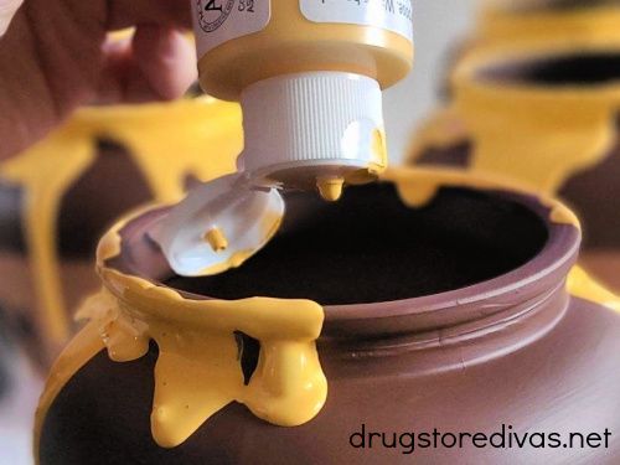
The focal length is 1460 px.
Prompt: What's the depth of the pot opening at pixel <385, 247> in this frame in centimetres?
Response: Approx. 30.4 centimetres

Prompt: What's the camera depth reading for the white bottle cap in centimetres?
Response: Approx. 22.9 centimetres

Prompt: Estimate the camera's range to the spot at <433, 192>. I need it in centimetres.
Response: Approx. 29.5 centimetres

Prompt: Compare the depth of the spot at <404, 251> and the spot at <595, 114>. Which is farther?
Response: The spot at <595, 114>

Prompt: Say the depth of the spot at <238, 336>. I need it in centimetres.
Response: Approx. 23.6 centimetres

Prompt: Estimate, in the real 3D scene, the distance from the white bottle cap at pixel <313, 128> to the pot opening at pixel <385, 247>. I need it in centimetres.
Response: Approx. 7.9 centimetres

